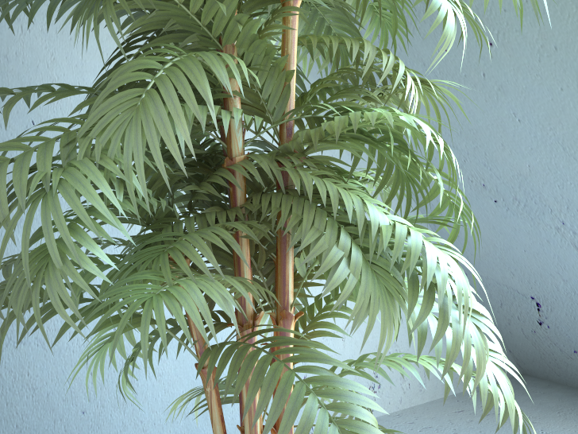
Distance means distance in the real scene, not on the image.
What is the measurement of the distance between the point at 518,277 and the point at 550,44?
106 centimetres

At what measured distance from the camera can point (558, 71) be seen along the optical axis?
1.78 metres

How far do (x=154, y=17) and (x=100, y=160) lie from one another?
0.90 feet

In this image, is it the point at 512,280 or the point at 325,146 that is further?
the point at 512,280

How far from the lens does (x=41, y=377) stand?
1979 mm

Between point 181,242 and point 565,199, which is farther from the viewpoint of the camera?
point 565,199

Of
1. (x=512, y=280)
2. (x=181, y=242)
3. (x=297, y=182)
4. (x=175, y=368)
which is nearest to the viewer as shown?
(x=181, y=242)

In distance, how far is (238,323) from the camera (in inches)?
41.8

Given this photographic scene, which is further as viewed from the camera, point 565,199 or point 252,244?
point 565,199

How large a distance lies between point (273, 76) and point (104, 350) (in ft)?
2.07

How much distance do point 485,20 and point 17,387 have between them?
159 cm

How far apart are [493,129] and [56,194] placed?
1.62 meters

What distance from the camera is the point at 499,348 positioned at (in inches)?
35.4

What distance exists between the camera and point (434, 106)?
1.28 meters

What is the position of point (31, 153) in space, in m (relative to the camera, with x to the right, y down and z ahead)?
(-0.28, -0.07, 0.79)

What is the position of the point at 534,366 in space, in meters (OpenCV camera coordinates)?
(1.02, 0.62, 2.91)

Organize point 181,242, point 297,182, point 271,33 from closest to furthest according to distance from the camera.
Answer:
point 181,242, point 297,182, point 271,33

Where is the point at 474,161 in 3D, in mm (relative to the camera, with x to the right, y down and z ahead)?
(602, -179, 2262)

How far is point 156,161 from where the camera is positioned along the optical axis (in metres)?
0.78

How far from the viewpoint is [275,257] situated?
1.13 metres

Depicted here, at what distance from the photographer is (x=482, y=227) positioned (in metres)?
2.49

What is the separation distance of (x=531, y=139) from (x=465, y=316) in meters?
1.33

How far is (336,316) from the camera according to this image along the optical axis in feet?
3.77
